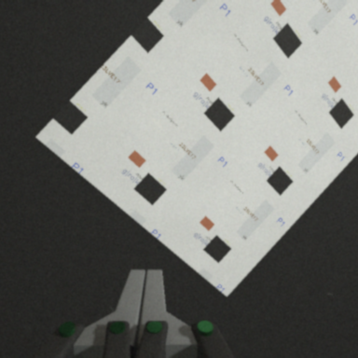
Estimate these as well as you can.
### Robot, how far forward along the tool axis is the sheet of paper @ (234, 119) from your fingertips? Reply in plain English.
Looking down the gripper's axis, the fingertips are behind the sheet of paper @ (234, 119) by 12.5 cm.

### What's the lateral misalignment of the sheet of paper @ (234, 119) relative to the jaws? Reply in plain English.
With respect to the gripper tips, the lateral displacement of the sheet of paper @ (234, 119) is 6.3 cm right.

